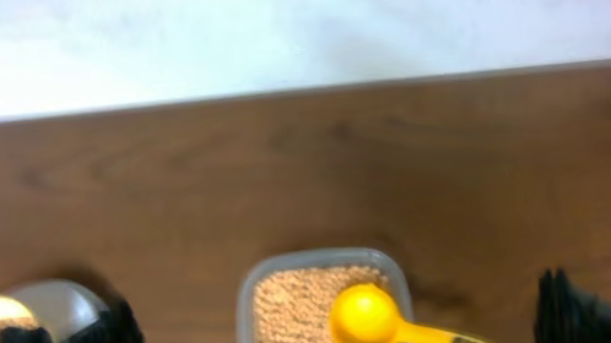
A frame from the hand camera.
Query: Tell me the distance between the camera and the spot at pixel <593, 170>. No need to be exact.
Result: 0.51 metres
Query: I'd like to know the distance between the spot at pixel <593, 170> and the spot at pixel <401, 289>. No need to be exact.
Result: 0.34 metres
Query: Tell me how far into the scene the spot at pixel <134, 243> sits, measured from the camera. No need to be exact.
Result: 0.49 metres
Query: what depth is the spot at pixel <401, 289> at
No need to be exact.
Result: 0.37 metres
